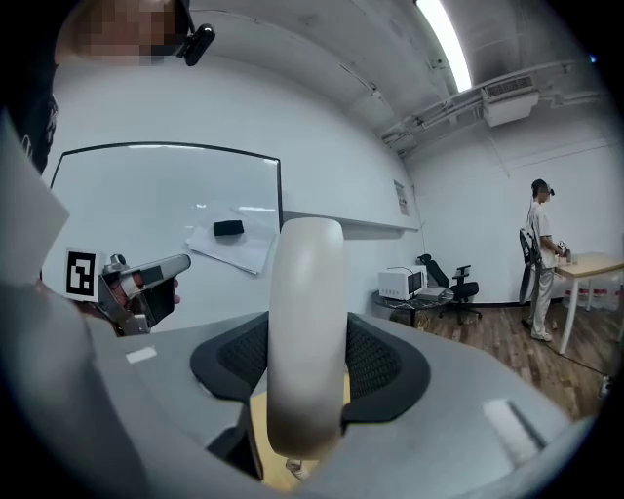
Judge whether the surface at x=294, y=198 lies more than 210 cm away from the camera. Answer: no
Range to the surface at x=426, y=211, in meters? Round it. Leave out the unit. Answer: 2.39
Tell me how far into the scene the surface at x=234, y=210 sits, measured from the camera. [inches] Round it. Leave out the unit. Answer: 22
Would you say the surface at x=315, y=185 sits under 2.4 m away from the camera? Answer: yes
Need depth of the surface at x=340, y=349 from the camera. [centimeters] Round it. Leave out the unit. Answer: 8
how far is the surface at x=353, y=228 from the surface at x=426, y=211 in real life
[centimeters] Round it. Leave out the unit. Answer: 204
